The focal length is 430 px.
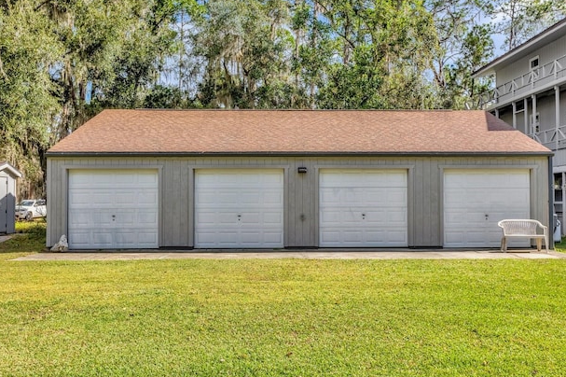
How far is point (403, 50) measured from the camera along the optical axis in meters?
22.7

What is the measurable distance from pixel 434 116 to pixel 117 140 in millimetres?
9648

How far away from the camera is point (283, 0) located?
81.1ft

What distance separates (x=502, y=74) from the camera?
2269 cm

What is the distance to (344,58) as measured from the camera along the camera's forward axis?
25252mm

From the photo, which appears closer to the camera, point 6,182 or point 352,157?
point 352,157

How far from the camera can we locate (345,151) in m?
11.2

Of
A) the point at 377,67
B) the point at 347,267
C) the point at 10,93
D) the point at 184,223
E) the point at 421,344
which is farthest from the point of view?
the point at 377,67

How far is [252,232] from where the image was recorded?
11297 mm

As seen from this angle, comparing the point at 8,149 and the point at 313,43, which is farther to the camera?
the point at 313,43

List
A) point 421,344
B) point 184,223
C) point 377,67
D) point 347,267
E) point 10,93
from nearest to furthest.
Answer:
point 421,344
point 347,267
point 184,223
point 10,93
point 377,67

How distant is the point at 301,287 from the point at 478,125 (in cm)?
918

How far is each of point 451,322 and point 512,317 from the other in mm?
816

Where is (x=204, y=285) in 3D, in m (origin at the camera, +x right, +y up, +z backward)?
(-1.25, -1.54, -6.83)

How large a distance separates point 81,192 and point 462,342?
10020 millimetres

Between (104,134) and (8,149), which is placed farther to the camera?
(8,149)

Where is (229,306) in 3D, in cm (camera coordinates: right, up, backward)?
(-69, -154, -559)

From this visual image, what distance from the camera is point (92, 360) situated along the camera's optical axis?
393 cm

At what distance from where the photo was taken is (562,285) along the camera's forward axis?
22.1 ft

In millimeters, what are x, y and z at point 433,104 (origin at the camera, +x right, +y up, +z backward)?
(8450, 4749, -23894)

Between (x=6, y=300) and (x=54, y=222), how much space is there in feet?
18.5

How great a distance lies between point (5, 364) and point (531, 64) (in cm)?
2284

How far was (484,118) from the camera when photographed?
1351 centimetres
